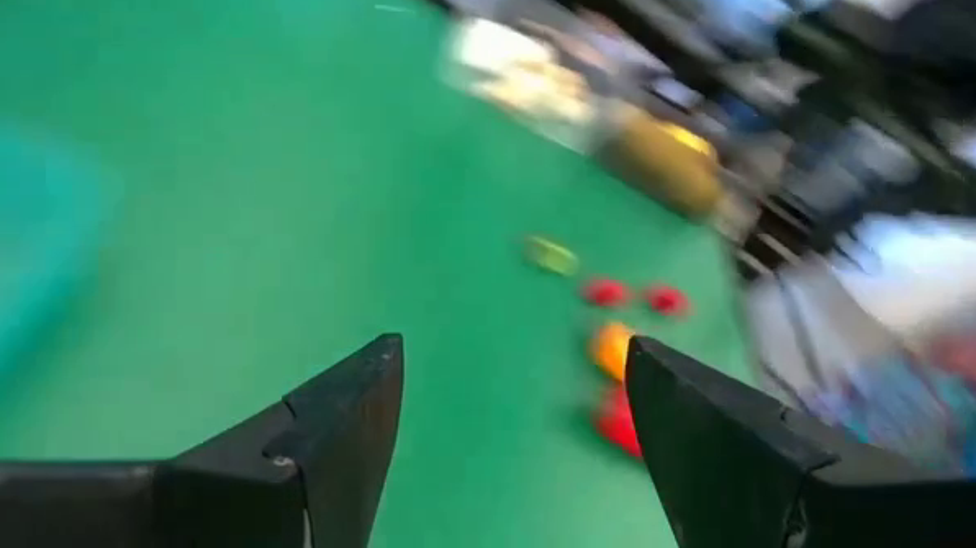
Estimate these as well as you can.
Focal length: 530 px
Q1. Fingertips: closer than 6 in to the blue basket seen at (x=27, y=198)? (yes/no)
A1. No.

